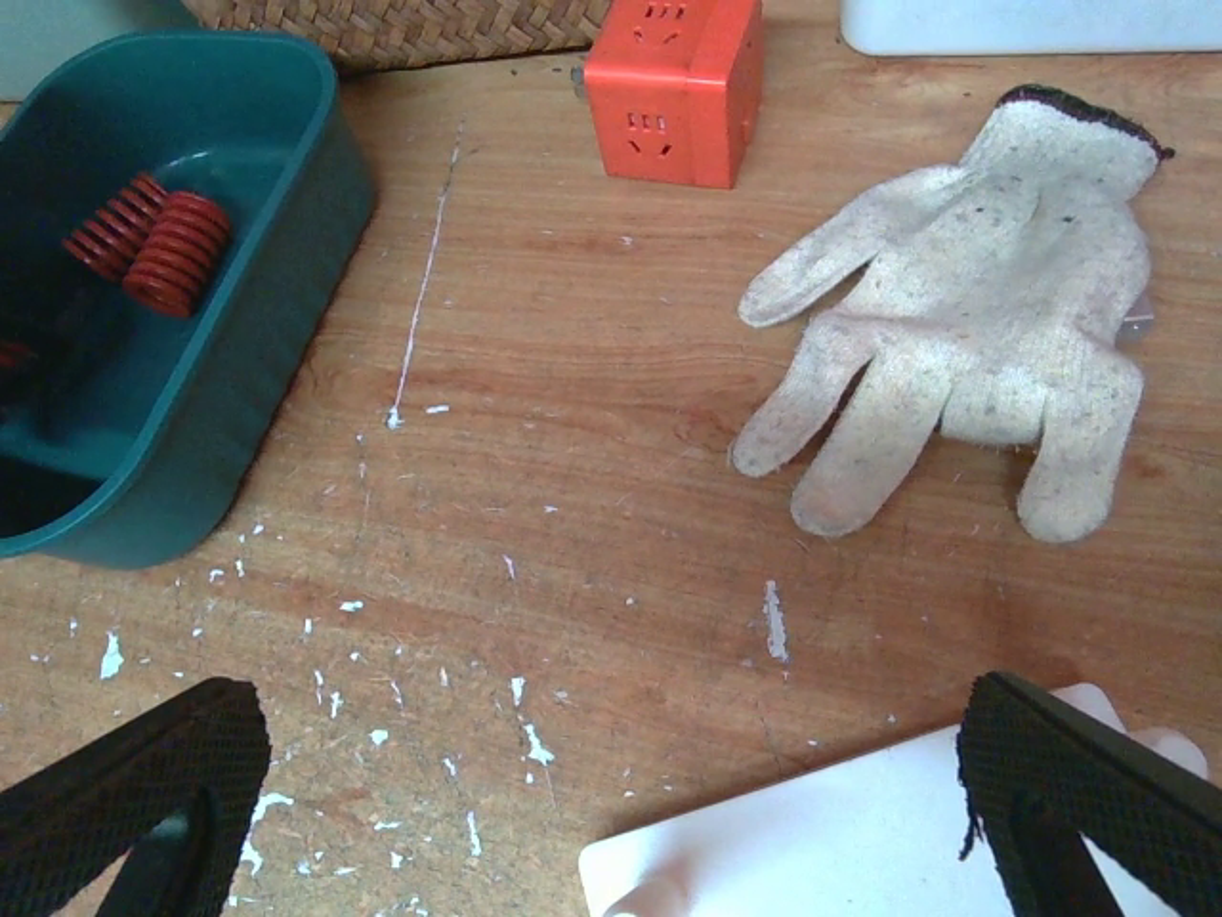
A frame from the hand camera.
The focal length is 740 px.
- the spring @ (167, 277) actual length: 2 in
- farther target (the spring @ (167, 277), the white knit glove @ (1007, 256)): The spring
- camera-to-orange block @ (676, 65) distance: 11 in
